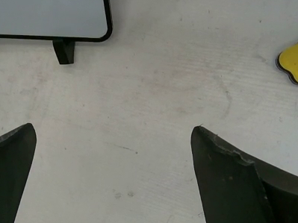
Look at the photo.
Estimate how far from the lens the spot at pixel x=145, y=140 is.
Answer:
Around 13.3 inches.
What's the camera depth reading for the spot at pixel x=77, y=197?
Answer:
Approximately 14.0 inches.
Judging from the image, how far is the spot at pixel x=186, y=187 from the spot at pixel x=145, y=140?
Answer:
Best guess: 2.7 inches.
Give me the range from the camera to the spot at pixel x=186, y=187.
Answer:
Approximately 12.9 inches.
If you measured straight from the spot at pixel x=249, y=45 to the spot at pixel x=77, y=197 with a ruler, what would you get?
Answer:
About 10.4 inches apart.
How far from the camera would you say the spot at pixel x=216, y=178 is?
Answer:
The depth is 4.5 inches.
